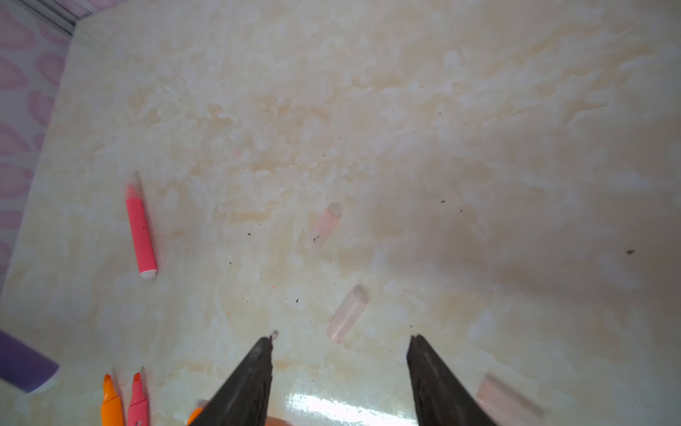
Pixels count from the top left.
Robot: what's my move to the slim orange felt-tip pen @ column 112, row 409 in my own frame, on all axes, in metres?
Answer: left by 0.234, down by 0.193 and forward by 0.076
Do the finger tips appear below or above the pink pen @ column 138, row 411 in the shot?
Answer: above
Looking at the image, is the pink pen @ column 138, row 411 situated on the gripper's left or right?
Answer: left
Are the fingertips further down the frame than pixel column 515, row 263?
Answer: yes
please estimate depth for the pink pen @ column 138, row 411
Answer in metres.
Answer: 0.237
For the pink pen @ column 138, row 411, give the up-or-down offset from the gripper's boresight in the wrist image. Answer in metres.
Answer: down by 0.184
